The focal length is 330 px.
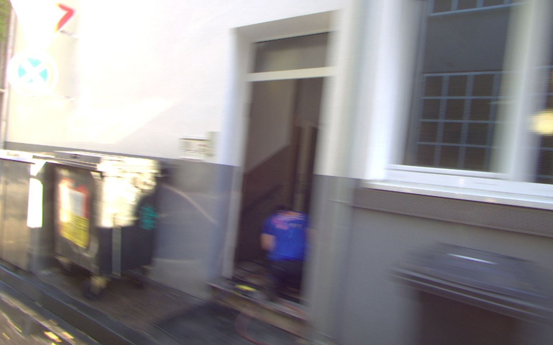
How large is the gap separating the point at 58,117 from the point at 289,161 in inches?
143

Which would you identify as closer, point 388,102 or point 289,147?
point 388,102

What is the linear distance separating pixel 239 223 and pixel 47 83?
335 cm

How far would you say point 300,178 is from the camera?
5522 mm

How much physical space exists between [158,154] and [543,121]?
362 cm

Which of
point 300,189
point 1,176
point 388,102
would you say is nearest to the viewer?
point 388,102

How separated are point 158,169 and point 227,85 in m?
1.08

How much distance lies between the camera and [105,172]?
3041mm

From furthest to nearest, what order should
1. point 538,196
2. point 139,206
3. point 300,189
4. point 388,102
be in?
point 300,189
point 139,206
point 388,102
point 538,196

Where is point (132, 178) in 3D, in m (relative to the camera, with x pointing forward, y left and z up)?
(3.18, 1.37, -0.06)

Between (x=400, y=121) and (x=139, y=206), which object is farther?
(x=139, y=206)

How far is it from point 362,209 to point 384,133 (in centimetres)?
62

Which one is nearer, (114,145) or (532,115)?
(532,115)

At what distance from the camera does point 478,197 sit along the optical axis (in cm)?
210

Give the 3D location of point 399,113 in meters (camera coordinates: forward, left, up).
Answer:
(2.71, -1.02, 0.47)

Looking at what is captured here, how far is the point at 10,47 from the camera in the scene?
6.19m

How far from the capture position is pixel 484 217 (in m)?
2.08

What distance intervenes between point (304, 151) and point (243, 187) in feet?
5.93

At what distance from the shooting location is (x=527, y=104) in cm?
223

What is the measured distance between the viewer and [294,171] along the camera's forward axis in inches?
210

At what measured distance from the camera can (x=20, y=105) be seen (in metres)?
5.99

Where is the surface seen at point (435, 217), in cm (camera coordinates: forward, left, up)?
(224, -110, -30)

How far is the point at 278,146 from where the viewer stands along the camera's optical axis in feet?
16.3
